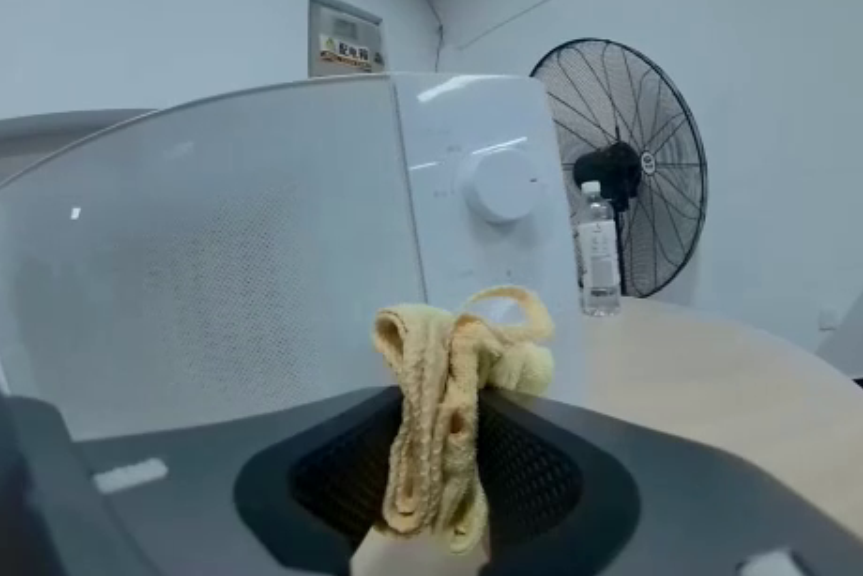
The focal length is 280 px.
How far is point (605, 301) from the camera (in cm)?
42.7
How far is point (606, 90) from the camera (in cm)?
69.4
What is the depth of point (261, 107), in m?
0.119
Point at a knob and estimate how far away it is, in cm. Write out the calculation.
Location: (505, 182)
Opposite edges: (495, 151), (506, 223)
Apparent size = √((506 − 495)² + (223 − 151)²) = 73 px
True size ≈ 3.7 cm
Distance = focal length × true size / apparent size = 280 × 3.7 / 73 = 14.2 cm
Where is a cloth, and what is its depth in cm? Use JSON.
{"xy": [447, 372], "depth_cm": 9.1}
